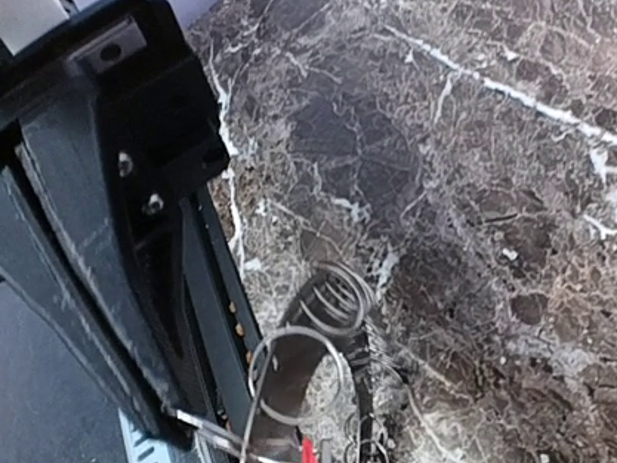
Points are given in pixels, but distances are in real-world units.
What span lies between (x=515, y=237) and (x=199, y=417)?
181 mm

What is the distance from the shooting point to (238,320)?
30.3cm

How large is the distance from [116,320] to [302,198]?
227 mm

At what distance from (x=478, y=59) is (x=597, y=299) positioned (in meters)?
0.168

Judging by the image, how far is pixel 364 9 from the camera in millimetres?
379

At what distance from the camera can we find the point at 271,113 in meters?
0.377

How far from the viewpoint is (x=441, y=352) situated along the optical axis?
0.735ft

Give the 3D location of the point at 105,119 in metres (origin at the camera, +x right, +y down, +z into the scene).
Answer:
(-0.046, -0.026, 0.107)

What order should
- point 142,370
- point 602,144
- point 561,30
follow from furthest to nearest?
point 561,30 → point 602,144 → point 142,370

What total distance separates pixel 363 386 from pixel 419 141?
0.143m

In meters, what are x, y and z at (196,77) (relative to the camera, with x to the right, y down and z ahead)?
(-0.031, -0.043, 0.135)

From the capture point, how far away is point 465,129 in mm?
274

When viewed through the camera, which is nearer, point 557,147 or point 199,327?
point 557,147

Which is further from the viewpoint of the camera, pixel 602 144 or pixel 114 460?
pixel 114 460

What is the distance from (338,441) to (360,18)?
308 mm

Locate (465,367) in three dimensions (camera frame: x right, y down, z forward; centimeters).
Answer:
(7.0, 6.0, 21.4)

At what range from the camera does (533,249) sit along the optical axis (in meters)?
0.222

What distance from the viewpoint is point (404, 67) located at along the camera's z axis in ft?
1.059

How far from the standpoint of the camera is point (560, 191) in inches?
8.90

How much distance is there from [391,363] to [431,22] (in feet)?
0.771

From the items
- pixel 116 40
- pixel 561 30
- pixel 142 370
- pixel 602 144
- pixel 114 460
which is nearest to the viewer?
pixel 142 370

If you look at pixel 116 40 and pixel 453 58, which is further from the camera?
pixel 453 58

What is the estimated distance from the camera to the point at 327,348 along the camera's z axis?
255mm
